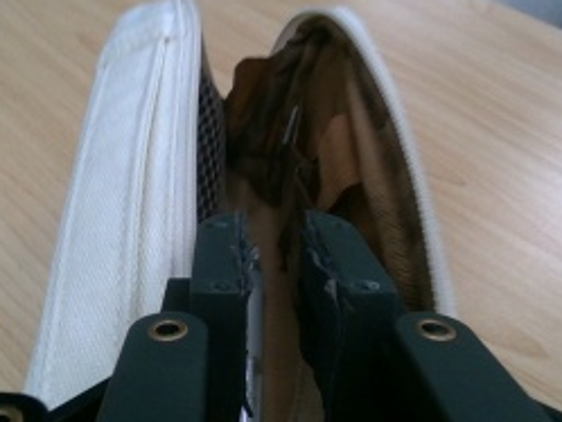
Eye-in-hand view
In camera coordinates, the surface at (490, 382) has a depth of 2.5 inches.
Looking through the camera, the white pouch seen at (127, 165) is about 4.5 inches away.
The range offset of the surface at (14, 229) beyond the surface at (19, 346) is 1.2 inches.
From where the picture was taken, the surface at (346, 32) is about 5.9 inches away.
Between the surface at (560, 407) and the surface at (190, 50), the one lying at greater depth is the surface at (560, 407).
